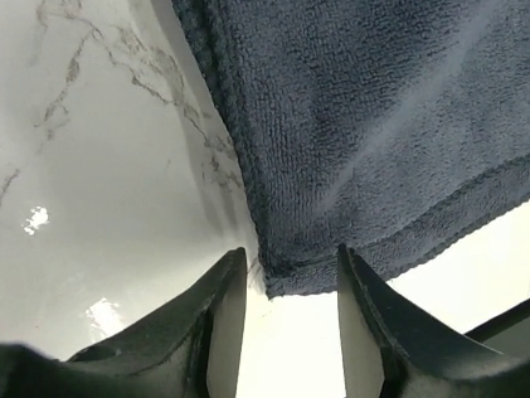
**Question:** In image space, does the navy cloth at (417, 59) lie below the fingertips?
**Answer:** No.

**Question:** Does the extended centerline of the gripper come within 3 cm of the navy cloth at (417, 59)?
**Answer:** no

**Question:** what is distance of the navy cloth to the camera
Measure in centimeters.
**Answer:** From the lens, the navy cloth is about 13.4 cm away.

